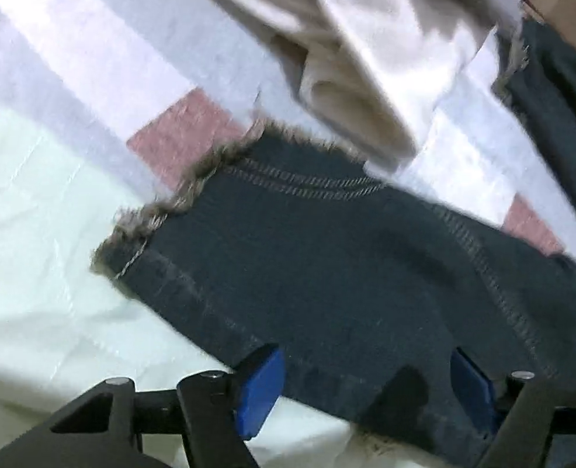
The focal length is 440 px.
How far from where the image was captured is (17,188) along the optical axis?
163 millimetres

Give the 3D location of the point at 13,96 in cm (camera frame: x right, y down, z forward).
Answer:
(-16.0, -7.8, 20.5)

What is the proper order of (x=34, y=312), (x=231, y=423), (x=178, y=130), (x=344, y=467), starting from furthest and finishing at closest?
(x=178, y=130), (x=344, y=467), (x=34, y=312), (x=231, y=423)

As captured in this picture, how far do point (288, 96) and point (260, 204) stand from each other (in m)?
0.092

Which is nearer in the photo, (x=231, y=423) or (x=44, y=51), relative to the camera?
(x=231, y=423)

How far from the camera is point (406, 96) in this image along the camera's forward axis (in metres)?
0.247

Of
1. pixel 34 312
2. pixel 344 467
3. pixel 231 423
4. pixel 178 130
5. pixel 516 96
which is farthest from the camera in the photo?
pixel 516 96

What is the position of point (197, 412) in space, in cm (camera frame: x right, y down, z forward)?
(-2.0, 3.6, 8.4)

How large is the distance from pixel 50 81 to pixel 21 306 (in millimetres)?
139

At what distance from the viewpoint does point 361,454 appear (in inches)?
7.45

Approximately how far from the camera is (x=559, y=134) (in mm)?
354

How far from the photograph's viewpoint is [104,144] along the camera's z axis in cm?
21.7

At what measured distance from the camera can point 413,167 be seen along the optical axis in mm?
286

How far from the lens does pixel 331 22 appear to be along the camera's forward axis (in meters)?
0.237

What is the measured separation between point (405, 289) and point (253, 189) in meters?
0.092

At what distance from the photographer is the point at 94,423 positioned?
0.084 meters

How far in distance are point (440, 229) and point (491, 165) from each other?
0.412 feet

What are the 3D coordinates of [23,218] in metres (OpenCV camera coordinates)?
(-0.111, -0.008, 0.159)

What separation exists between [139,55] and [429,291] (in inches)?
8.53

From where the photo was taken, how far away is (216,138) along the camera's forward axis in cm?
24.1

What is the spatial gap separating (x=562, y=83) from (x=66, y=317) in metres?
0.463

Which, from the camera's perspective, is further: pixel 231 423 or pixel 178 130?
pixel 178 130

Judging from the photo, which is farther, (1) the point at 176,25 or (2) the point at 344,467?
(1) the point at 176,25
